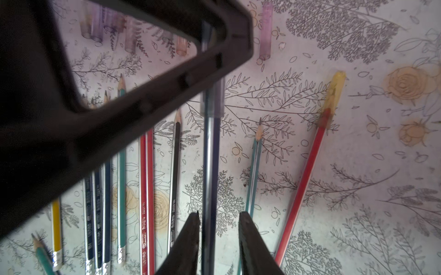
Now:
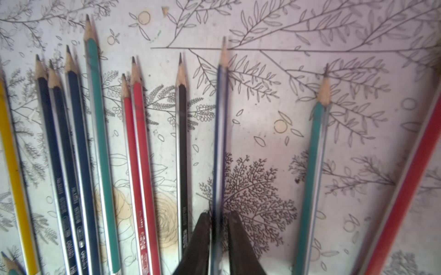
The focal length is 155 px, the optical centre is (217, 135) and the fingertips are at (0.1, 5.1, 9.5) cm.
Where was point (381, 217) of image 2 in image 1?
[292, 209]
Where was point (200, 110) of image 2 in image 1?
[188, 137]
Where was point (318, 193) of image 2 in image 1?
[256, 193]
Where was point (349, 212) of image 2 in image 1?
[274, 206]
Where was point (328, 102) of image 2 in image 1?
[262, 139]
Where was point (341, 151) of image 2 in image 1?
[269, 168]
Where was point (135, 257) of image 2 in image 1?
[136, 237]
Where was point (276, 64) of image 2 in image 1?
[234, 114]
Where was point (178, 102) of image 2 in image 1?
[175, 132]
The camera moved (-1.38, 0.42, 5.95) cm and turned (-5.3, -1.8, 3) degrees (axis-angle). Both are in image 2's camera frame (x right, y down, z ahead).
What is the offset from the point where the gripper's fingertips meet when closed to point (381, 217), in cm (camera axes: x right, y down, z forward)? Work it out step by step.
Match in image 1: (292, 209)
Lens distortion: small
Without the rotation = (292, 209) rotated by (5.3, 1.8, -3) degrees = (298, 189)
Shift in x = 298 − 381 = -83 px
Pixels from centre = 298 − 217 = 81 px
Depth = (focal length × move right − pixels from centre × move ahead) / shift = (155 × (-1.38) − 81 × 5.95) / (-83) = (-213.9 − 481.95) / (-83) = -695.85 / (-83) = 8.4 cm
Right of the camera ≈ 8.9 cm
Down from the camera ≈ 4.2 cm
Offset = (right, down, depth) − fingertips = (8.9, 4.2, 8.4) − (0.1, 5.1, 9.5) = (8.8, -0.9, -1.1) cm
Would the fingertips close on that exact spot? no
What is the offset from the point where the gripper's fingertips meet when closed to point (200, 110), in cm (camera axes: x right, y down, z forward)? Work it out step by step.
Match in image 1: (188, 137)
Lens distortion: small, but non-square pixels can throw off triangulation
Estimated depth ≈ 9.8 cm
Right of the camera = (x − centre x) × depth / focal length = (200 − 217) × 9.8 / 155 = -1.1 cm
Down from the camera = (y − centre y) × depth / focal length = (110 − 135) × 9.8 / 155 = -1.6 cm
Offset = (right, down, depth) − fingertips = (-1.1, -1.6, 9.8) − (0.1, 5.1, 9.5) = (-1.2, -6.7, 0.3) cm
Would the fingertips close on that exact spot? no
